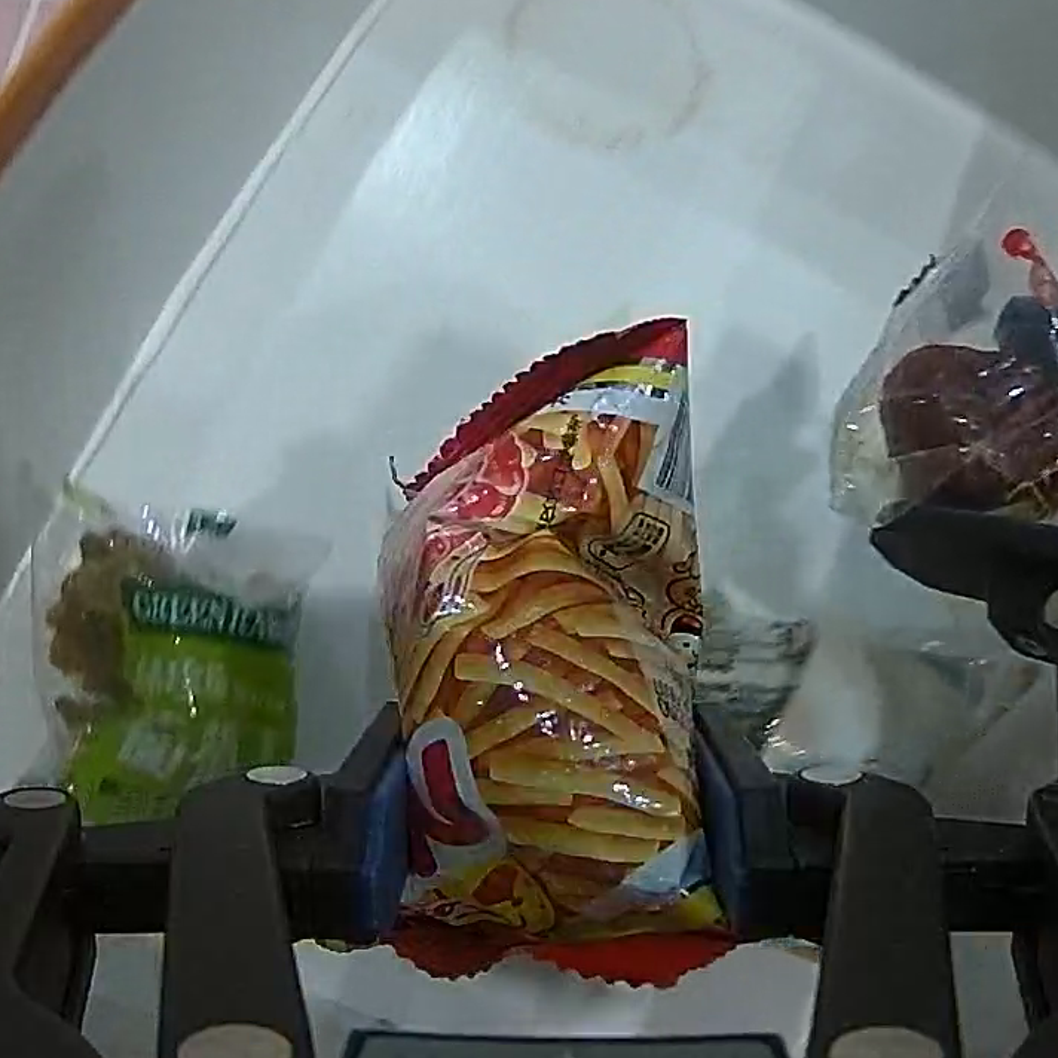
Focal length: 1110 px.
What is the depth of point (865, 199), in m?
0.28
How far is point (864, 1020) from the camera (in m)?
0.06
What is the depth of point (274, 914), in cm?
7.7
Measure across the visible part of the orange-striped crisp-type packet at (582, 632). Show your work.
Actual span ≈ 4.1 cm
Edge pixels: (389, 644), (699, 625)
Apparent span = √((699 - 389)² + (644 - 625)²) = 311 px
